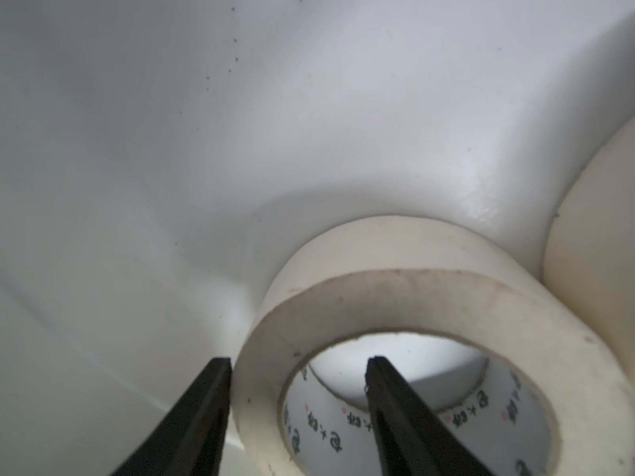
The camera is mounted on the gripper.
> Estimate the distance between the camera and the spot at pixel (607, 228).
0.072 metres.
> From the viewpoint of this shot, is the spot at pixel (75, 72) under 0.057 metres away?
Nope.
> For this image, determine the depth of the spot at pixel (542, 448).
0.087 metres.
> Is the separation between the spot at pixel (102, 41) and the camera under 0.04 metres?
Nope.
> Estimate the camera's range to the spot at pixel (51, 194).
0.092 metres.
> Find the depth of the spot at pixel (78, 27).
0.087 metres.
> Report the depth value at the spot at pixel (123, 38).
0.086 metres.
